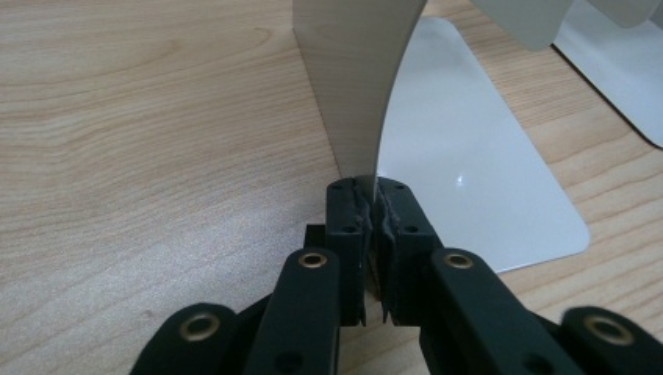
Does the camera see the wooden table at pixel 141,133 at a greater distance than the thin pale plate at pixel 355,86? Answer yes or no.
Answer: Yes.
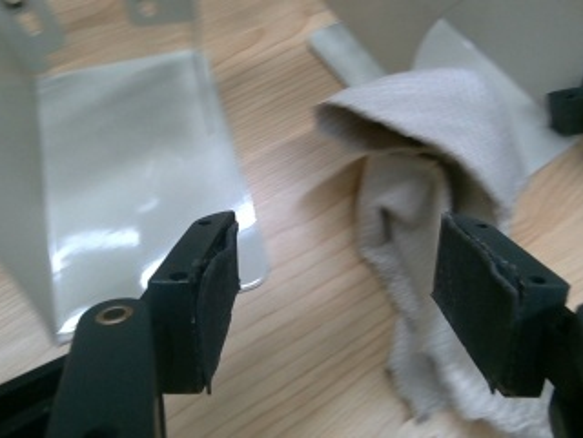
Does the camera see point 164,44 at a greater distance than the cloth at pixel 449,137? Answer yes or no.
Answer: Yes.
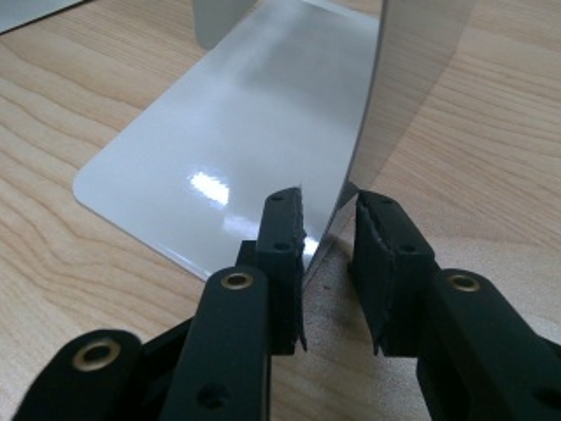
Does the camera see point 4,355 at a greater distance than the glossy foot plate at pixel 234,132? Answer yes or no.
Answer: No.
